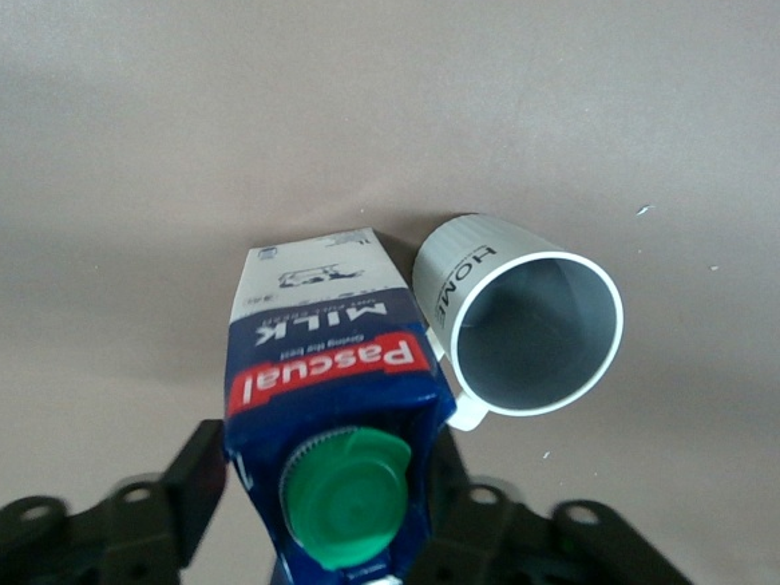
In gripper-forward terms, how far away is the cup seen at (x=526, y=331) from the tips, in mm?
about 127 mm
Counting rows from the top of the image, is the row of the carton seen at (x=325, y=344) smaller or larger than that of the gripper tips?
smaller
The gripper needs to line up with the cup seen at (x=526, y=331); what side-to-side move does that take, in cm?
right by 11 cm
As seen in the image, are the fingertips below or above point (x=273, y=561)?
above
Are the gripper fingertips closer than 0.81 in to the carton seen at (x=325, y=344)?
no
